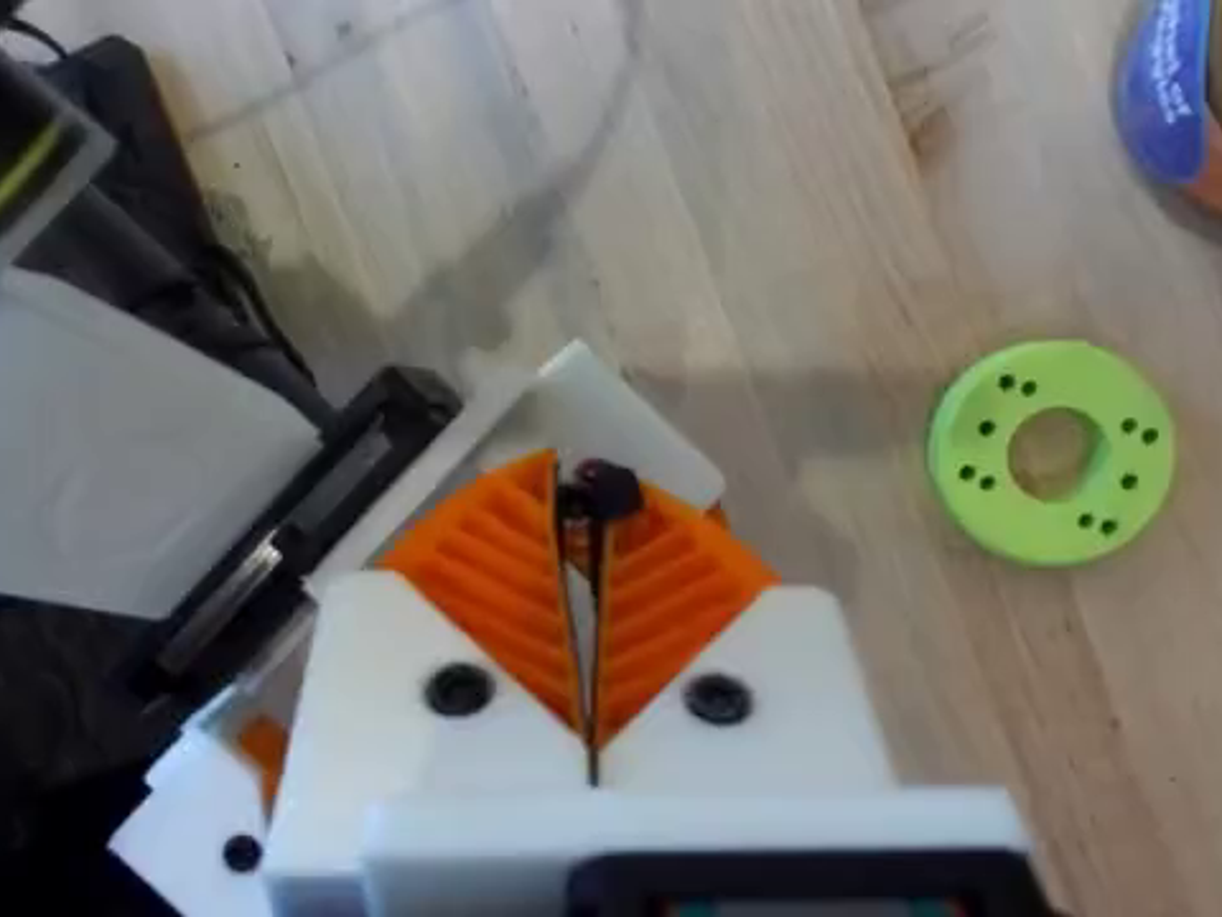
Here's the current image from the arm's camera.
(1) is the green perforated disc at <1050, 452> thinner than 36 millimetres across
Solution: No.
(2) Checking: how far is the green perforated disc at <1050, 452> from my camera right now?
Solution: Estimated at 14.9 inches.
